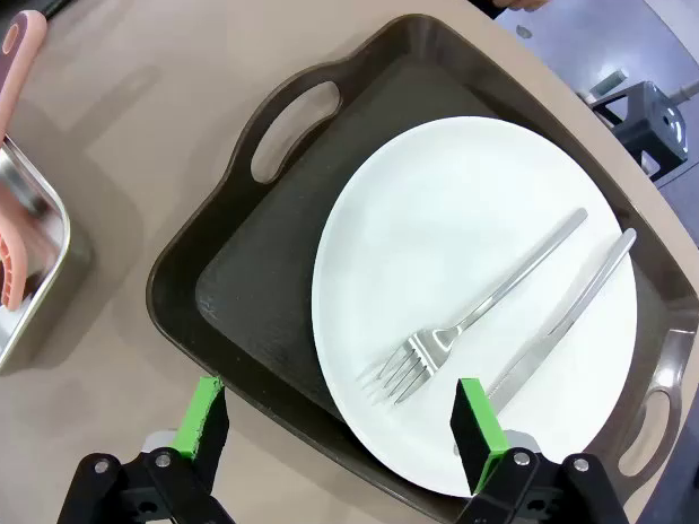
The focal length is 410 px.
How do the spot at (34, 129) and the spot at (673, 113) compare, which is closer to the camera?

The spot at (34, 129) is closer.

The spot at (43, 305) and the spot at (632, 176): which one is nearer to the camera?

The spot at (43, 305) is closest.

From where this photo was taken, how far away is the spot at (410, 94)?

It's 11.0 inches away.

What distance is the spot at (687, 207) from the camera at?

Somewhere near 56.4 inches.

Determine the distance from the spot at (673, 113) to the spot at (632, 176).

They're about 44.6 inches apart.

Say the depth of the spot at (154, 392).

Close to 8.7 inches.

